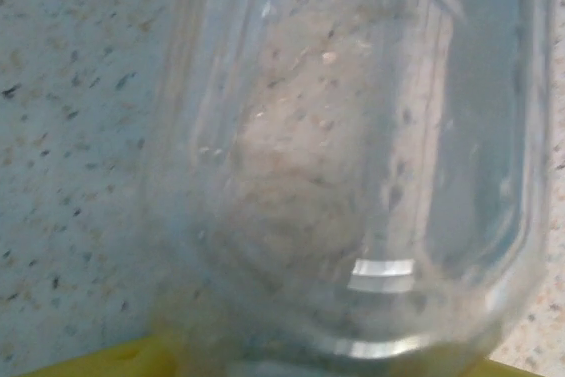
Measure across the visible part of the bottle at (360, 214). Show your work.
Real size ≈ 10.8 cm
Opposite edges: (143, 214), (546, 214)
Size in pixels = 546 - 143 = 403 px
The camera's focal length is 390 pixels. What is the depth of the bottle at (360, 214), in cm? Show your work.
Depth = focal length * real size / size in pixels = 390 * 10.8 / 403 = 10.5 cm
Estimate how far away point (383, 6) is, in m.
0.111
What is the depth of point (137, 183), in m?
0.101
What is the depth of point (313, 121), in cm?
10.6
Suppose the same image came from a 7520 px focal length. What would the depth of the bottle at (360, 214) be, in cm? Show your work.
Depth = focal length * real size / size in pixels = 7520 * 10.8 / 403 = 201.5 cm
